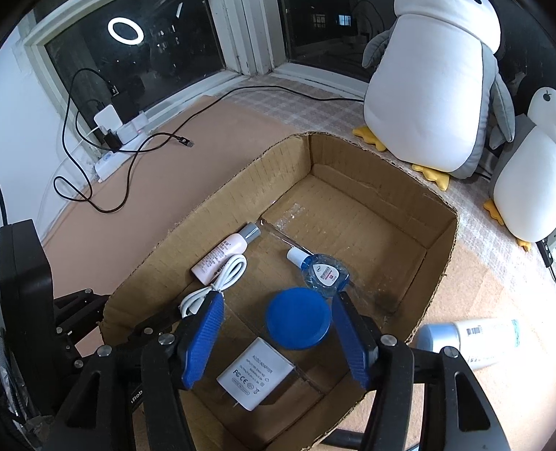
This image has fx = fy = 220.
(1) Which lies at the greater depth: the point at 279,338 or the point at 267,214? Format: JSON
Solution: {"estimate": "point at 267,214"}
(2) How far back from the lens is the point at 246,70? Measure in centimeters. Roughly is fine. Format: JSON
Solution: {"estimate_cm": 46}
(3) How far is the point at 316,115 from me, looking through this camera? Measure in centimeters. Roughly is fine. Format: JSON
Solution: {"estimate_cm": 34}
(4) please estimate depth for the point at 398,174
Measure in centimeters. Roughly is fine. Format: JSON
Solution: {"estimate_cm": 17}
